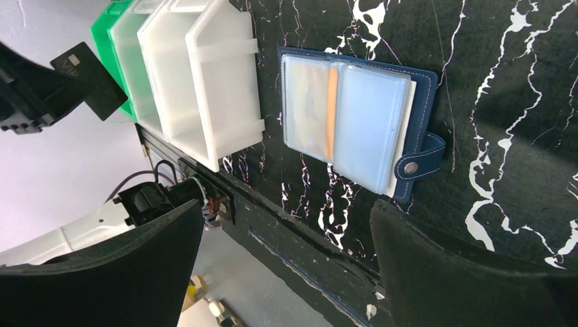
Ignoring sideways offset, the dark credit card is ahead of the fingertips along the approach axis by 25.3 cm.
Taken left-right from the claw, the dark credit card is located 25.8 cm to the left.
